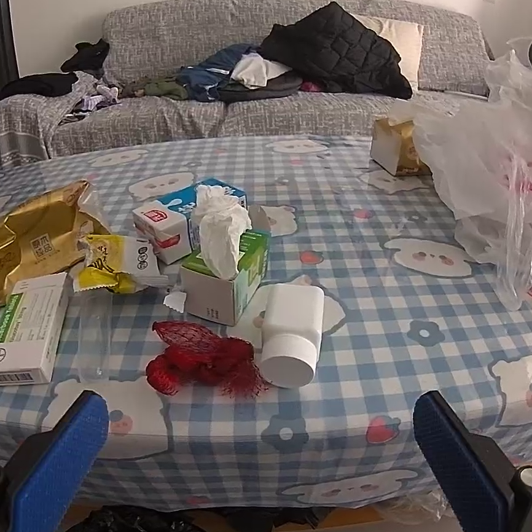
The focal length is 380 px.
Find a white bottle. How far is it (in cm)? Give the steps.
Pixel: (293, 311)
Edge pixels: (287, 387), (295, 284)
Size in pixels = sqrt((295 - 287)**2 + (387 - 284)**2) = 103 px
Actual size ~ 7.5 cm
Distance from the camera = focal length * actual size / size in pixels = 380 * 7.5 / 103 = 27.7 cm
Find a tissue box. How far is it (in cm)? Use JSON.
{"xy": [393, 147], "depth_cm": 52.3}
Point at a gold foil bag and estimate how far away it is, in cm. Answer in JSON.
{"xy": [34, 242], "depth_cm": 35.4}
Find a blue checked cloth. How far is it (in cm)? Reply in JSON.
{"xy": [416, 319], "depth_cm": 30.5}
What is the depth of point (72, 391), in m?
0.254
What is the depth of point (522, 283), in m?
0.292
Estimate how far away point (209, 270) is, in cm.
28.2
